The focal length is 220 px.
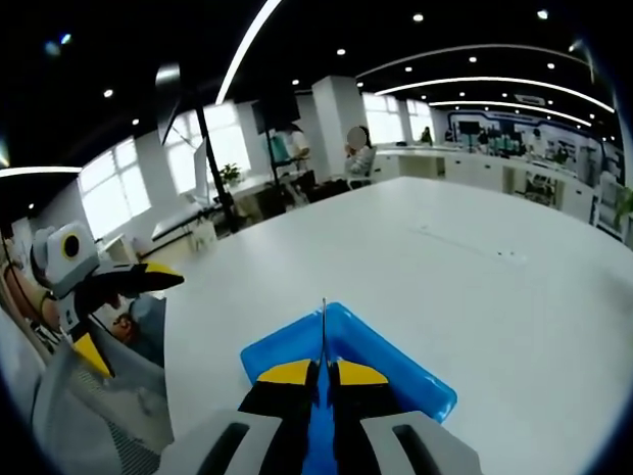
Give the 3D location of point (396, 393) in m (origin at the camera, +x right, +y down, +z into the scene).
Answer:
(0.077, 0.148, 0.156)

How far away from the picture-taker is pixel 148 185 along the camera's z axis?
9.535 feet

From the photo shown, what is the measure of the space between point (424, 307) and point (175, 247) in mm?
3879

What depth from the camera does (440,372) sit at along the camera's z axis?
165 millimetres

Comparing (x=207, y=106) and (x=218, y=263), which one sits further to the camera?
(x=207, y=106)

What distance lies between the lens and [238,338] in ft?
0.888

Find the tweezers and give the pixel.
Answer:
(324,326)

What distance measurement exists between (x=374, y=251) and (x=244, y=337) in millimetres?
290

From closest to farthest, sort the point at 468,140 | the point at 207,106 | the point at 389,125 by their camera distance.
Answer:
the point at 207,106 < the point at 468,140 < the point at 389,125

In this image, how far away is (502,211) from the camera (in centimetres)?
48.2

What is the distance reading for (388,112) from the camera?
450.3 centimetres

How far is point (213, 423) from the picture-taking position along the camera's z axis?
1.61 inches

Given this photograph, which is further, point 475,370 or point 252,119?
point 252,119

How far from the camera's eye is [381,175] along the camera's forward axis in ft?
10.020

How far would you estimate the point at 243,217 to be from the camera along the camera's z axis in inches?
101.93

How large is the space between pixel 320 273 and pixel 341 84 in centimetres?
394.2

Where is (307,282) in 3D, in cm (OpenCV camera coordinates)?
(-1.5, 7.8, 37.0)

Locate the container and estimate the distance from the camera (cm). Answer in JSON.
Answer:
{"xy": [410, 383], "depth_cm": 13.9}

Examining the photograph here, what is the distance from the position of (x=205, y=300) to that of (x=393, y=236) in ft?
1.388
